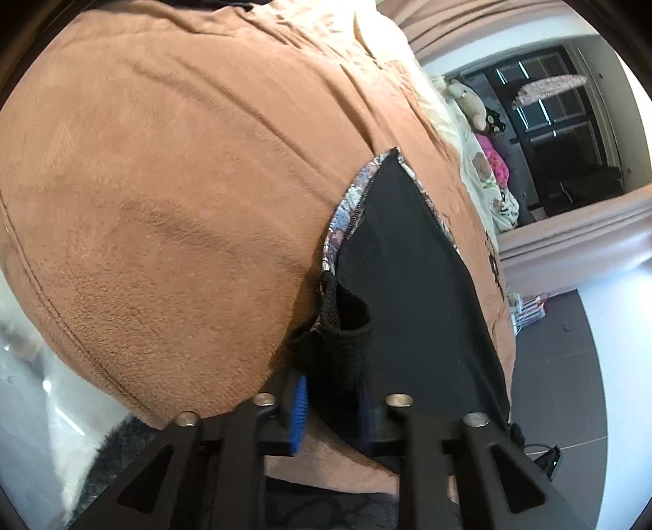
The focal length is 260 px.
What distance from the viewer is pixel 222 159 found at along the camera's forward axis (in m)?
0.124

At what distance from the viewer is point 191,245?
0.099 meters

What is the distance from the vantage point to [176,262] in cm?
9.2

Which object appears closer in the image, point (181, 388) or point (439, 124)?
point (181, 388)

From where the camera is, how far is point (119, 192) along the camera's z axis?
7.9 centimetres

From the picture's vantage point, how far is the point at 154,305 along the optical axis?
0.079m

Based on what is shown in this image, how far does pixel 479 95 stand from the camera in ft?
5.319

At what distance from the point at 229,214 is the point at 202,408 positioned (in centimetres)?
8.8

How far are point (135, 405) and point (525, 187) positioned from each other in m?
2.895

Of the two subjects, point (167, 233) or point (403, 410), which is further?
point (167, 233)

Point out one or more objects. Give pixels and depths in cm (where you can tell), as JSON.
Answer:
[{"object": "brown blanket", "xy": [160, 182], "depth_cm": 9.5}, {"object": "bunched ribbed hem", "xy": [344, 328]}]

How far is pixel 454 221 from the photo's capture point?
52.6cm

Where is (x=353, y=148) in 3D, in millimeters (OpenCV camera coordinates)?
(29, -124, 254)

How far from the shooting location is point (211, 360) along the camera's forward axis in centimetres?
8.9

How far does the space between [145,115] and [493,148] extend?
200.3 cm

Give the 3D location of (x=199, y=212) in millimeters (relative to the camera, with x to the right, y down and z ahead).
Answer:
(-58, -25, 106)

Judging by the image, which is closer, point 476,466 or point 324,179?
point 476,466

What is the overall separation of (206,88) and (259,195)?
0.301 feet
